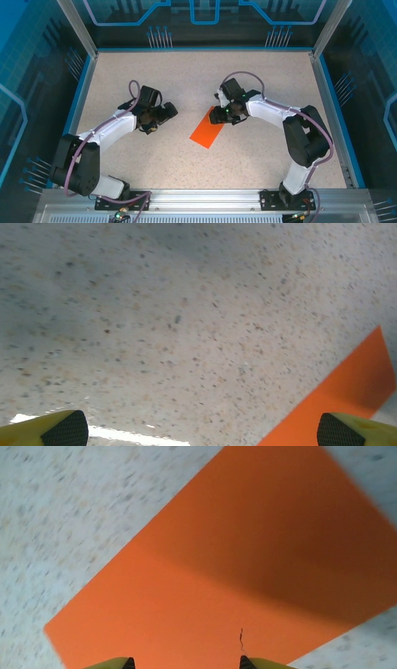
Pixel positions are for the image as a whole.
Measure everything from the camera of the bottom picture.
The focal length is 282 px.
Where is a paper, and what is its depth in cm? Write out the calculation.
Location: (240, 571)
Edges: (156, 516), (290, 662)
Span in pixels = sqrt((290 - 156)**2 + (662 - 516)**2) = 198 px
True span ~ 9.5 cm
Distance from the camera = focal length * true span / span in pixels = 282 * 9.5 / 198 = 13.5 cm
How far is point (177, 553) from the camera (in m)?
0.142
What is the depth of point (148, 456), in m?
0.141
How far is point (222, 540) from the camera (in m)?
0.132
